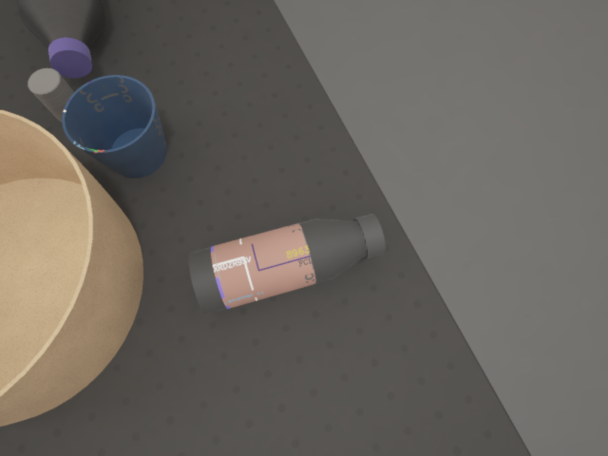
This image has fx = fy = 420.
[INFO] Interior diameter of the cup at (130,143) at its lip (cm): 6.1 cm
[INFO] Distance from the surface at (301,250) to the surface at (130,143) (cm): 13.8 cm
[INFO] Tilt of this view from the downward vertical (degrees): 20 deg
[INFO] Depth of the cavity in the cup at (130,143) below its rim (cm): 5.3 cm
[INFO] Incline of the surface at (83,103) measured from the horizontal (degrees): 82 deg
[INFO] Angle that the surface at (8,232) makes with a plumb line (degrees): 90 deg
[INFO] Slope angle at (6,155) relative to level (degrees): 87 deg
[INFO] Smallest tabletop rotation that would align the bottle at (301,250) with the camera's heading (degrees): 74 deg
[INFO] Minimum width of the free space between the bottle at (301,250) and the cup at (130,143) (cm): 8.2 cm
